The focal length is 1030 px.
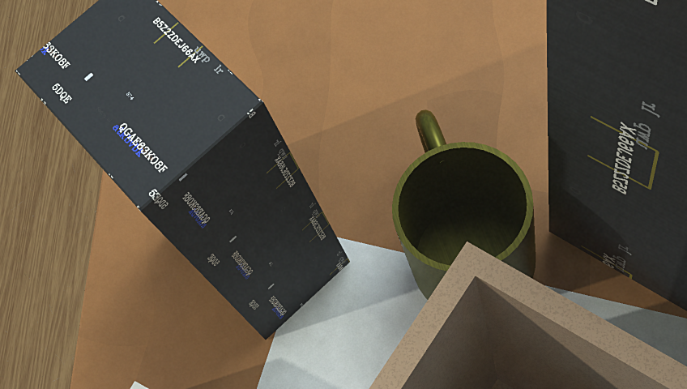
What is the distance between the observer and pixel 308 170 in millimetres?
599

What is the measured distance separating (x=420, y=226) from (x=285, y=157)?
13.6cm

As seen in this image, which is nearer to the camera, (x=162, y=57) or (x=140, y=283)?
(x=162, y=57)

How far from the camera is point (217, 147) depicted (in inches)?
15.70

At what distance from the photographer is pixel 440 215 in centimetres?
56.8

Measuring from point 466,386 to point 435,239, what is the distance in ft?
0.376

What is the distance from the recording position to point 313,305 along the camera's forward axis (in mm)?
565

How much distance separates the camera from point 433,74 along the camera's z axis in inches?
23.94

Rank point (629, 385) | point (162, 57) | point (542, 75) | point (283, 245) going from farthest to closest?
point (542, 75) > point (283, 245) > point (162, 57) > point (629, 385)

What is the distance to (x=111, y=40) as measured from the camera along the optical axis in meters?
0.425

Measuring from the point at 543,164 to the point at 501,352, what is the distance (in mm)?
145

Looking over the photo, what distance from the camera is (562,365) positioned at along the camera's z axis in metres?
0.415

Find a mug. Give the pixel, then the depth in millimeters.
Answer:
(462, 207), 567 millimeters

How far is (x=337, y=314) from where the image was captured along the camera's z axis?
56.1 centimetres

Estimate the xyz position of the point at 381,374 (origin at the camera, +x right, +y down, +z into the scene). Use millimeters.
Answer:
(14, 65, 369)

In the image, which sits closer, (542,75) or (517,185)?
(517,185)

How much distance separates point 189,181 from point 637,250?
22.7cm

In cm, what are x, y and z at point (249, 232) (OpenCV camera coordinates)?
(-4.3, 1.7, 46.4)
